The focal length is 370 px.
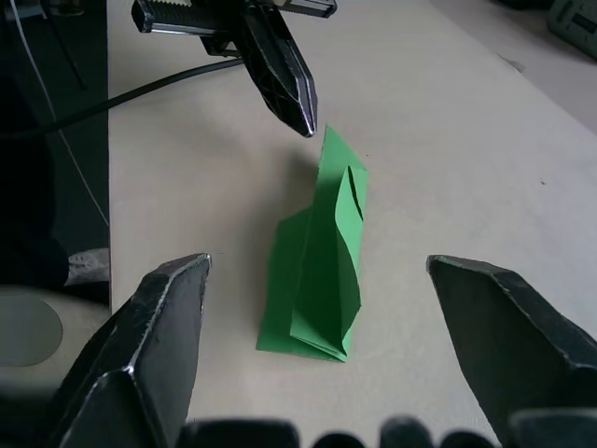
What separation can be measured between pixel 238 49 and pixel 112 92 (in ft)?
0.38

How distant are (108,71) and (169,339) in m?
0.28

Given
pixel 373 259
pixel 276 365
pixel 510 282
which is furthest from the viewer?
pixel 373 259

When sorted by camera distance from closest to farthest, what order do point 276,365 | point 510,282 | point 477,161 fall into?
point 510,282 → point 276,365 → point 477,161

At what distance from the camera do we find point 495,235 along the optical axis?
8.32 inches

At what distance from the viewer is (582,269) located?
201 millimetres

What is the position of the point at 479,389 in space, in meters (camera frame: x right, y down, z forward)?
(0.040, 0.037, 0.080)

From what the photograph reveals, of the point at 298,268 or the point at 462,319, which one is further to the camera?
the point at 298,268

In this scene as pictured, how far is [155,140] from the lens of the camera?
234 millimetres

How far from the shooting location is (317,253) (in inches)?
7.51

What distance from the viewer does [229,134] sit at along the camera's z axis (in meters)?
0.24

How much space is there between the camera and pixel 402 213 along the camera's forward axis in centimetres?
21.4

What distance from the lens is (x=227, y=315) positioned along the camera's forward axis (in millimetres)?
166

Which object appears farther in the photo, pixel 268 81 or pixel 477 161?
pixel 477 161

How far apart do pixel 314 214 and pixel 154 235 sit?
8.5 centimetres

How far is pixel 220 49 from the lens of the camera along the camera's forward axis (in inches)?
8.22

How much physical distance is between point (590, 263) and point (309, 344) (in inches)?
6.68

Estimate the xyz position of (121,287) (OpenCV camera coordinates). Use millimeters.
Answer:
(-82, 30, 169)

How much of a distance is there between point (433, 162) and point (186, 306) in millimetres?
213

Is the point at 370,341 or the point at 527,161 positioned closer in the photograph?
the point at 370,341

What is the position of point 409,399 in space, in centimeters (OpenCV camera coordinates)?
(4.6, 7.3, 14.9)

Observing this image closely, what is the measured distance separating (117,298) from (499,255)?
0.20 metres

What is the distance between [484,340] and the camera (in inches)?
3.03
